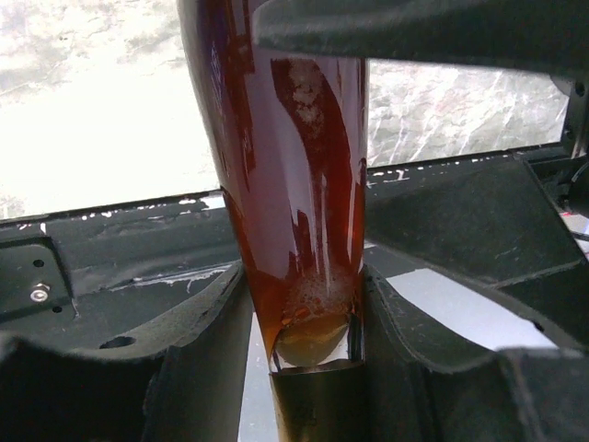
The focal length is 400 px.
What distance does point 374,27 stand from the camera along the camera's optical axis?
75 millimetres

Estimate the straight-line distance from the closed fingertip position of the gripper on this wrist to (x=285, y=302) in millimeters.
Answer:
26

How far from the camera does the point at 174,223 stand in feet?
0.997

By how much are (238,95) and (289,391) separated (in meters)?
0.092

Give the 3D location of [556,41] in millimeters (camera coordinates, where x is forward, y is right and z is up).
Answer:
(55, 39, 26)

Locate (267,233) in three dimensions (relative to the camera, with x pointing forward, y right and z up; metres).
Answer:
(0.125, -0.008, -0.004)

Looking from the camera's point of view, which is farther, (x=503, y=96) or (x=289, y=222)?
(x=503, y=96)

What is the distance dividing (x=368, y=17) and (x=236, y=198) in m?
0.069

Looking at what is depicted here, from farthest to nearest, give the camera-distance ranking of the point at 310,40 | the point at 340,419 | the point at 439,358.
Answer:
the point at 340,419 > the point at 310,40 > the point at 439,358

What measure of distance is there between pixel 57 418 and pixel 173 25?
25.3 cm

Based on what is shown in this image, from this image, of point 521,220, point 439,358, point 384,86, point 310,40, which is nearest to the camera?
point 439,358

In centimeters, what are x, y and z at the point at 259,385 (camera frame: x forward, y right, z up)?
(40.9, -3.5, -16.8)

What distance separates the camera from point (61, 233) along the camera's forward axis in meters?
0.283

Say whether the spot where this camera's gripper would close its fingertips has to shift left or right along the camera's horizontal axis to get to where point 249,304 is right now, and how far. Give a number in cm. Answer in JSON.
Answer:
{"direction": "left", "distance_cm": 2.0}

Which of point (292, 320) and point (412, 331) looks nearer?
point (412, 331)

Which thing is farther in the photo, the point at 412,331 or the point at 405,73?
the point at 405,73

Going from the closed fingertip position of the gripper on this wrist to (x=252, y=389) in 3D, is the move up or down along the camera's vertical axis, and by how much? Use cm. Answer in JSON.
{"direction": "down", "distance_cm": 15.4}

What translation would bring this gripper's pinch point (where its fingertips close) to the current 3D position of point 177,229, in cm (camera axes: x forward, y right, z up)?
(15.8, -9.4, 1.2)

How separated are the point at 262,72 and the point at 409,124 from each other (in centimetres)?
24.1

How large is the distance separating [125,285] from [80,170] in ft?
0.303

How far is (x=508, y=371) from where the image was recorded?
0.033 m

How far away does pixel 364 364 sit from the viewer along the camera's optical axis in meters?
0.114

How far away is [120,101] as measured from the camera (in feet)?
0.848

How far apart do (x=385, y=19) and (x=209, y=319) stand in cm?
7.1

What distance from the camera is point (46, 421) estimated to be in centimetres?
4.1

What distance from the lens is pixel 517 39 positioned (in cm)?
5.9

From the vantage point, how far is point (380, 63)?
0.297 metres
